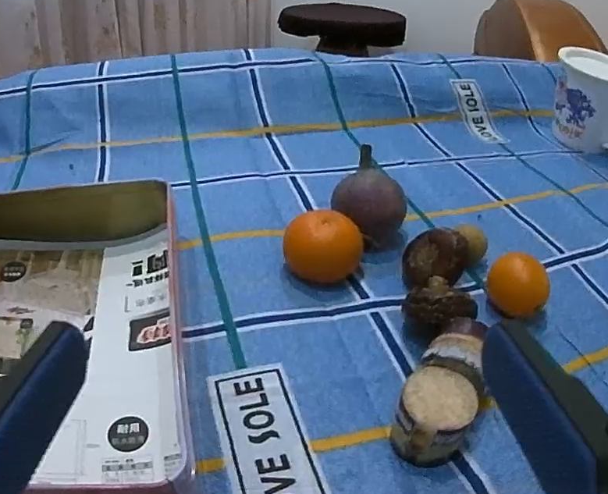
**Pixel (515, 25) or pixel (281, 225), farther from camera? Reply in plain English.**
Between pixel (515, 25) and pixel (281, 225), the more distant from the lens is pixel (515, 25).

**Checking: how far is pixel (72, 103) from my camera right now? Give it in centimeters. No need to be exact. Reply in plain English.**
Pixel (72, 103) appears at a camera distance of 41 cm.

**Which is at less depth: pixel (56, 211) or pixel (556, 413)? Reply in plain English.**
Between pixel (56, 211) and pixel (556, 413), the one closer to the camera is pixel (556, 413).

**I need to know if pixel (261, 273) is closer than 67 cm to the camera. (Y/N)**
Y

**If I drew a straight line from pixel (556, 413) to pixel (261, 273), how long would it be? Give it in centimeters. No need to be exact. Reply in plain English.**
The segment joining pixel (556, 413) and pixel (261, 273) has a length of 22 cm.

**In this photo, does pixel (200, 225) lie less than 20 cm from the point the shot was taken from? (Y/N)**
N

